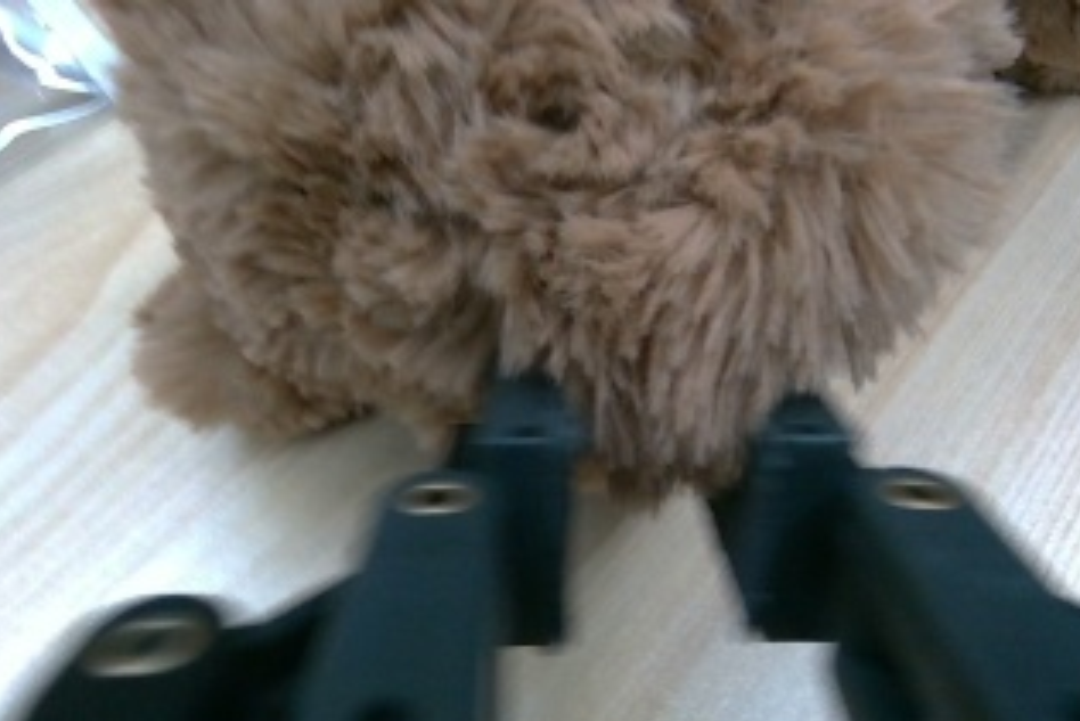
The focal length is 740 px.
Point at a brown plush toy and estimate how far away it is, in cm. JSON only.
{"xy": [644, 196], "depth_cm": 9.1}
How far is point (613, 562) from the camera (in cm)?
14.7
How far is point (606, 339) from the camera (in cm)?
9.2
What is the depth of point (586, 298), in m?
0.091
